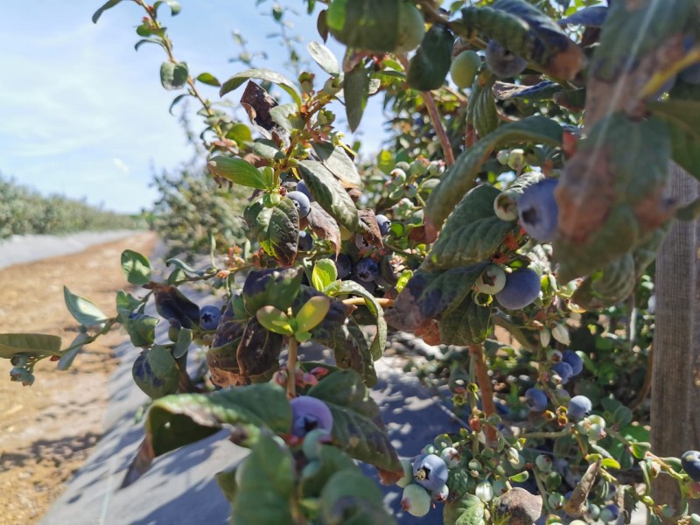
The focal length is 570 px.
### Grasp planning: width of the twig seen at 434,118 (mm)? Just the number.
4

### What's the distance from my viewpoint to the green leaf seen at 612,193 (mm)? Just the number.
110

### length the blueberry seen at 539,210 please
Report lengths in mm. Just the number.
15

### distance camera the twig seen at 434,118
Report lengths in mm. Just the number.
237

